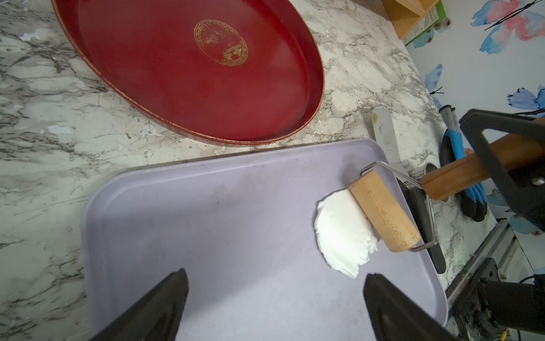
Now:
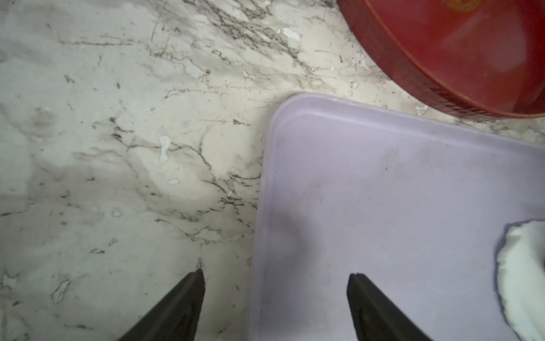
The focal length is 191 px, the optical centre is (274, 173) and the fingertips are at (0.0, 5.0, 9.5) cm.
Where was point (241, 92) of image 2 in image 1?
[2, 210]
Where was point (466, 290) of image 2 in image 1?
[297, 261]
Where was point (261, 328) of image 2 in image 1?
out of view
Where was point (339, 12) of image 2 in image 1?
[116, 93]
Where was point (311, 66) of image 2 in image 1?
[94, 153]
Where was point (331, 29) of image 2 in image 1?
[110, 112]
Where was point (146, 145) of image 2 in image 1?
out of view
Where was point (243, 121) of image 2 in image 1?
[14, 239]
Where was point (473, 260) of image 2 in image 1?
[297, 238]
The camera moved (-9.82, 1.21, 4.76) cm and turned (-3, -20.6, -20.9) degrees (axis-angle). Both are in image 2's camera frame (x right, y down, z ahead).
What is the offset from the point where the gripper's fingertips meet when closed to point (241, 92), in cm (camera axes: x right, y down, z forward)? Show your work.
Same point in image 1: (2, 210)
Lens distortion: small
Corrected for the turn = (2, 210) rotated by (3, 20.6, 20.9) degrees = (147, 131)
Shift in x = 147 - 241 = -94 px
Pixels from centre = 147 - 274 = -127 px
Depth = (focal length · move right - pixels from centre · move ahead) / shift = (191 · (-9.82) - (-127) · 4.76) / (-94) = (-1875.62 - (-604.52)) / (-94) = -1271.1 / (-94) = 13.5 cm
Right of the camera ≈ -2.4 cm
Down from the camera ≈ -5.4 cm
Offset = (right, down, depth) - fingertips = (-2.4, -5.4, 13.5) - (0.0, 5.0, 9.5) = (-2.4, -10.4, 4.0) cm
Between the fingers? no
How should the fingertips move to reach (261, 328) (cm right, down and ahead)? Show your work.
Same point in image 1: out of view, so can't triangulate
Depth by eye ≈ 11.2 cm
Right of the camera ≈ -0.8 cm
Down from the camera ≈ 8.5 cm
Offset = (right, down, depth) - fingertips = (-0.8, 8.5, 11.2) - (0.0, 5.0, 9.5) = (-0.8, 3.5, 1.7) cm
Between the fingers? no
